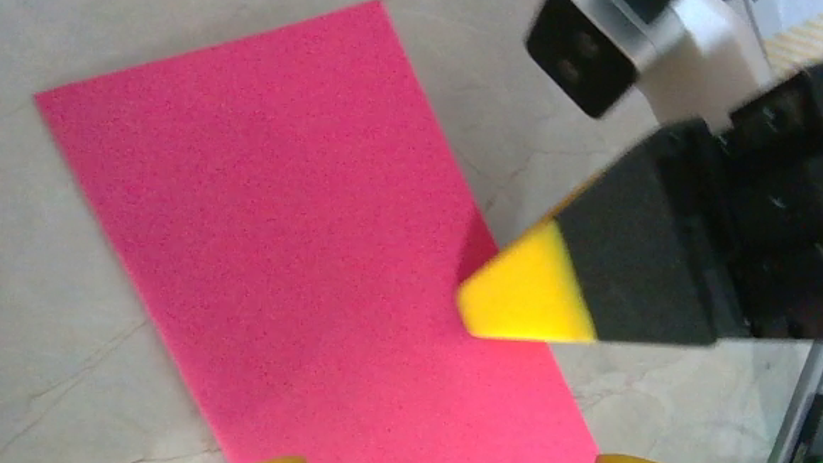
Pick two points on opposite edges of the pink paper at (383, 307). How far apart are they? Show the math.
Real span ≈ 10.2 cm
Endpoints: (195, 399), (492, 255)
Apparent span = sqrt((492 - 195)^2 + (399 - 255)^2) = 330 px
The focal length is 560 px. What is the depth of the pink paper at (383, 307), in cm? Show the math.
Depth = focal length * real span / apparent span = 560 * 10.2 / 330 = 17.3 cm
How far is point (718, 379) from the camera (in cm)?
33.8
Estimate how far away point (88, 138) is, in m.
0.135
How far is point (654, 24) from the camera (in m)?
0.164
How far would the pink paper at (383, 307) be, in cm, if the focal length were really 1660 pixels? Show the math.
Depth = focal length * real span / apparent span = 1660 * 10.2 / 330 = 51.3 cm
